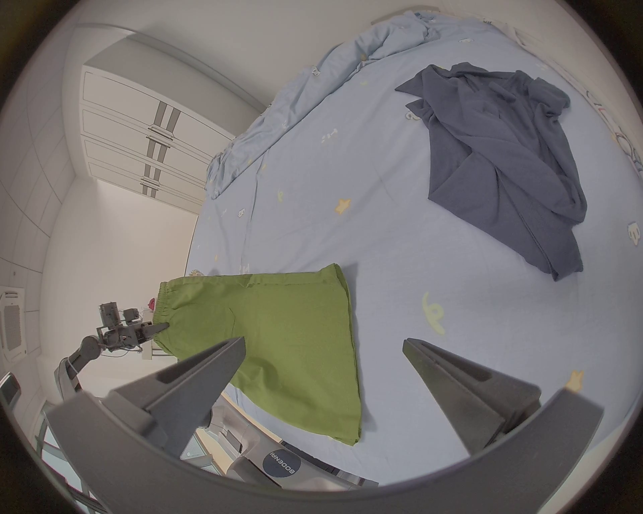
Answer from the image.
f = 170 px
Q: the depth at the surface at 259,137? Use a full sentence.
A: The range from the camera to the surface at 259,137 is 0.640 meters.
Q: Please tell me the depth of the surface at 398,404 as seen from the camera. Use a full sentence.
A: The distance from the camera to the surface at 398,404 comes out to 0.167 meters.
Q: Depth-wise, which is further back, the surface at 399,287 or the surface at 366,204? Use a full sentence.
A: Of the surface at 399,287 and the surface at 366,204, the one sitting further away is the surface at 366,204.
